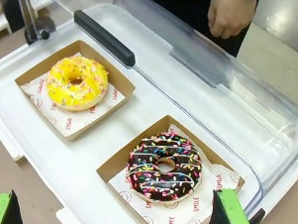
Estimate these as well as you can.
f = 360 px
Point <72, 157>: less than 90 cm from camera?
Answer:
Yep
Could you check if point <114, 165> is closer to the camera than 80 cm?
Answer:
Yep
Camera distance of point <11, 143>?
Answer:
47.8 cm
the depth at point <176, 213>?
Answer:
44.2 cm
